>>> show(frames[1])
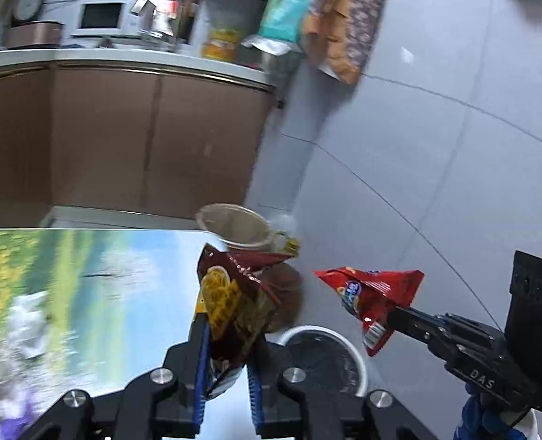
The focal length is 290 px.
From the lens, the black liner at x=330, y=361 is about 0.705 m away.
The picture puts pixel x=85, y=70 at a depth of 0.814 m.
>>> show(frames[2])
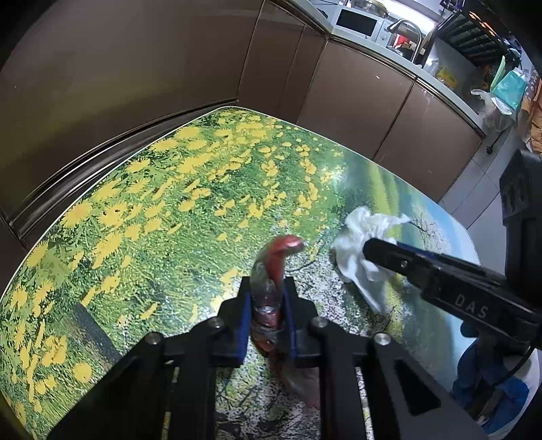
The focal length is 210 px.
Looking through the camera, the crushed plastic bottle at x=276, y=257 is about 0.099 m away.
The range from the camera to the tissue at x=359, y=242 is 0.150 m.
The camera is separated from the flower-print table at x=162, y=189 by 0.168 m.
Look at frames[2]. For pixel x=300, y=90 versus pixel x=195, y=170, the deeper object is pixel x=300, y=90.
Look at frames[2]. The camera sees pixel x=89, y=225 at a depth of 0.124 m.
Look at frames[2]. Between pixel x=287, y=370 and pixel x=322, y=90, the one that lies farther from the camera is pixel x=322, y=90.
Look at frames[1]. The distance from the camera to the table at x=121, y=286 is 0.374 m.
